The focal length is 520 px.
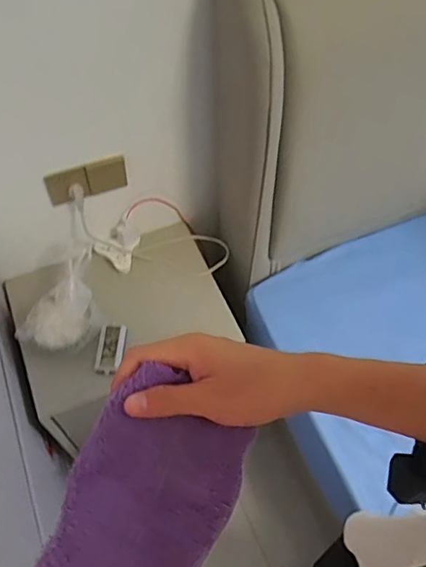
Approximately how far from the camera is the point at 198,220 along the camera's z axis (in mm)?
1287

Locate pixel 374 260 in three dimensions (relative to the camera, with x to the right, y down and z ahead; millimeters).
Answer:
(396, -57, 1289)

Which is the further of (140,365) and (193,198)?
(193,198)

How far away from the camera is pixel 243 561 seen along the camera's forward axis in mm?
1270

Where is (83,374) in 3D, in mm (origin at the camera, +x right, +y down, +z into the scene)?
(-282, 197, 1107)

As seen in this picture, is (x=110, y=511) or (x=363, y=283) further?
(x=363, y=283)

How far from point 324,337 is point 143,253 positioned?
0.475m

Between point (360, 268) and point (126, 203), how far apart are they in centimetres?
58.7

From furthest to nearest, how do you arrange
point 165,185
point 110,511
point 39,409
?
point 165,185 > point 39,409 > point 110,511

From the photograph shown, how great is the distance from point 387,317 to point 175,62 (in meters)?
0.737

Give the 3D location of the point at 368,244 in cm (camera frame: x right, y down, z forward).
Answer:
(38.8, -9.6, 131.1)

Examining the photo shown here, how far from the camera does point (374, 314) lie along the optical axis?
123.1 centimetres

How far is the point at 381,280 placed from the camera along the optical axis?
4.147ft

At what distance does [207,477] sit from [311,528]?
1.057 m

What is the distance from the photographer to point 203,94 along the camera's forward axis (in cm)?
104.0

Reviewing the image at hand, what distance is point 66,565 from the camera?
1.107 ft

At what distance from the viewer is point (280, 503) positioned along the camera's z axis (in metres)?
1.298

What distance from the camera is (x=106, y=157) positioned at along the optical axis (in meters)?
1.095

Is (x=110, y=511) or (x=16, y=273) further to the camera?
(x=16, y=273)

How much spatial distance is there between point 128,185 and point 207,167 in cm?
18.4

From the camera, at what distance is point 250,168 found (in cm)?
111.2

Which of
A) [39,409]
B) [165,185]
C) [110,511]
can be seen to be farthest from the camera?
[165,185]

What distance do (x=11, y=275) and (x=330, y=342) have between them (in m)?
0.769
